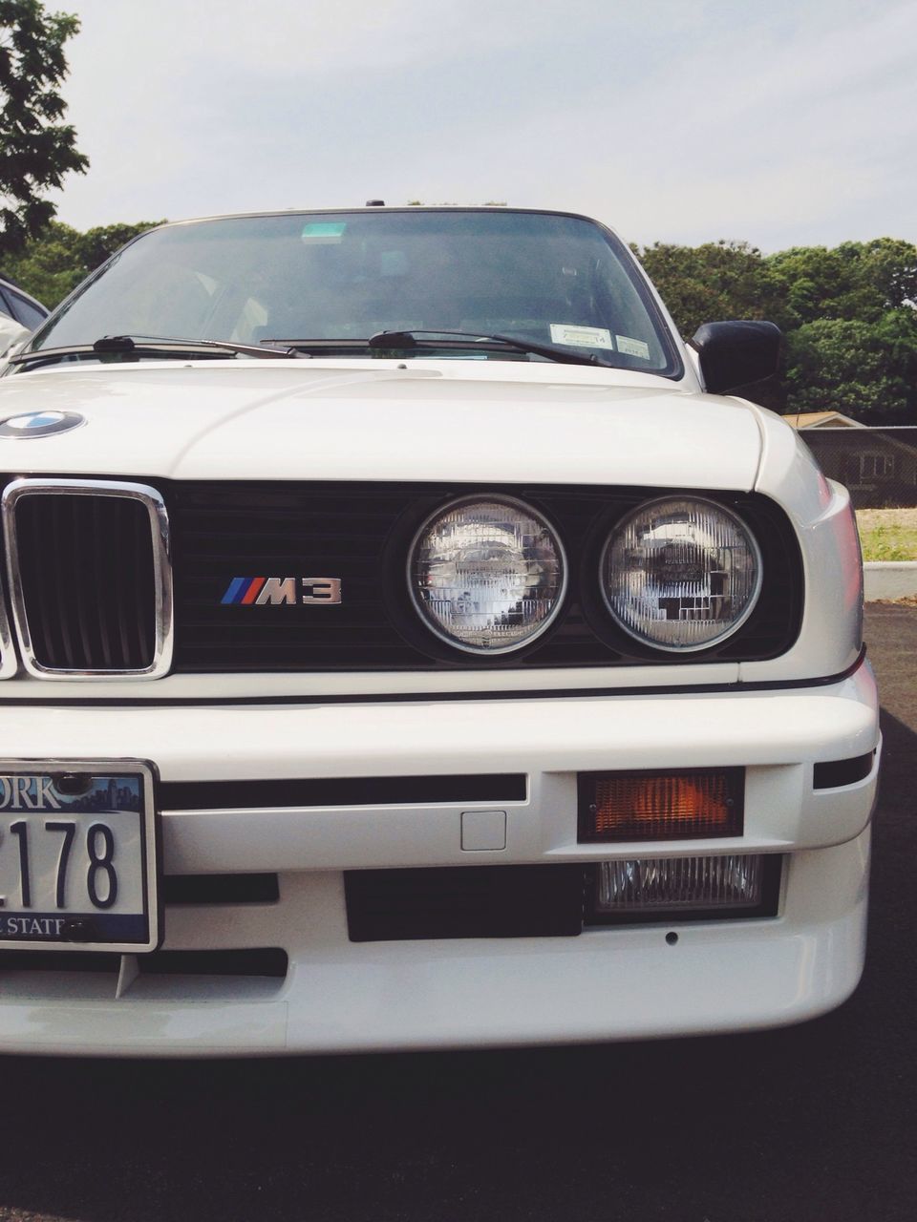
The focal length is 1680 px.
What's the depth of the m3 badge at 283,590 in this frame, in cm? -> Estimated at 171.2 cm.
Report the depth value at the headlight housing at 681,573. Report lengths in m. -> Depth: 1.732 m.
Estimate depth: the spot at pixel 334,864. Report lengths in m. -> About 1.659 m.
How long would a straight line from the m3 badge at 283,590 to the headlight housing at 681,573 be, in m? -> They're about 0.411 m apart.
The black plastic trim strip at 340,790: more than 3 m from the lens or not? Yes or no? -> no
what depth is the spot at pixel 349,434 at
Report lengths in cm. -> Approximately 172.3 cm.
